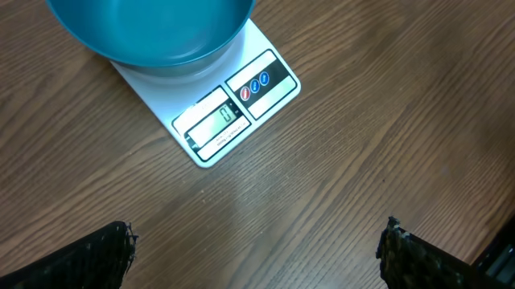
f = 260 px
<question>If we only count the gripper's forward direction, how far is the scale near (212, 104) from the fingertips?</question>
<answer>20.1 centimetres</answer>
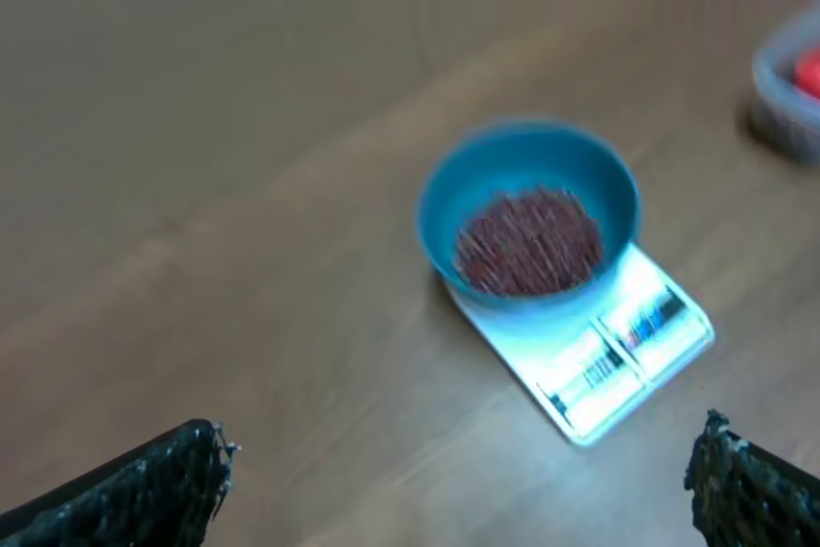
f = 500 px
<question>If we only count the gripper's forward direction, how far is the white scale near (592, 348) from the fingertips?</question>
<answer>26.8 centimetres</answer>
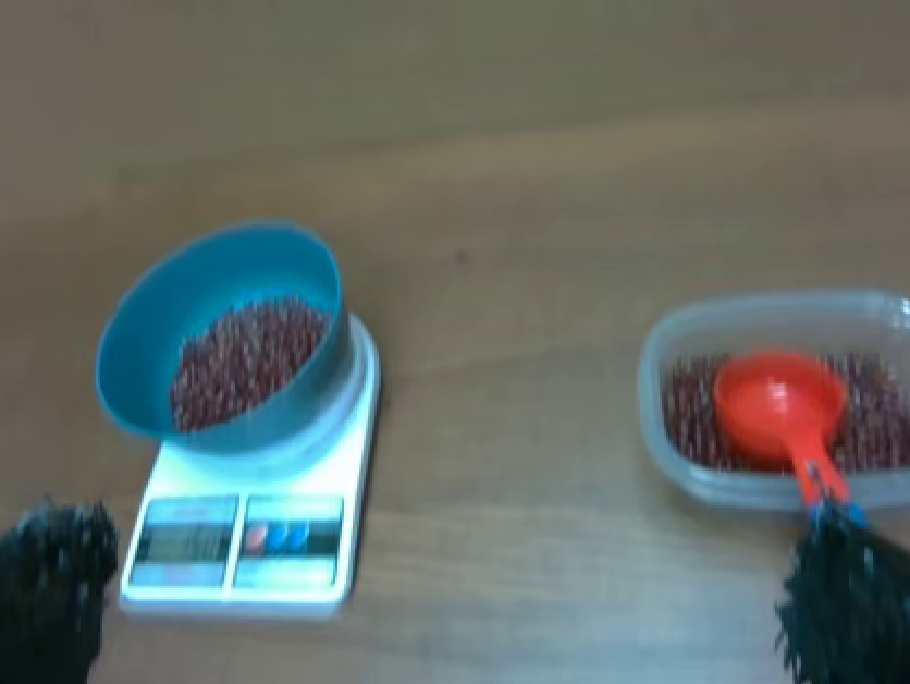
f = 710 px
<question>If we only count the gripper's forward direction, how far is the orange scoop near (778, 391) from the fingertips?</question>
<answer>26.6 centimetres</answer>
